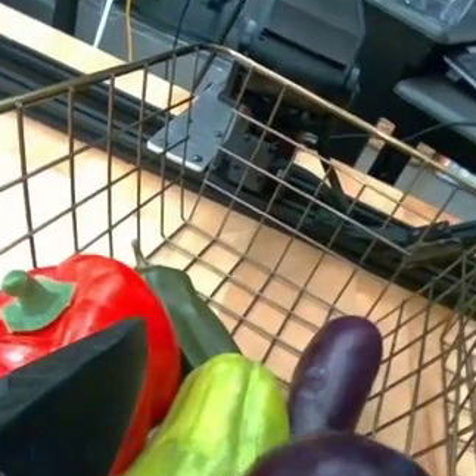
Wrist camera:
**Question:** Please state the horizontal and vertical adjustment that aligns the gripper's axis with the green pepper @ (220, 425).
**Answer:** 3.0 cm to the left, 5.9 cm down.

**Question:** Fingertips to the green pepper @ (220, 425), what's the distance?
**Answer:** 8.0 cm.

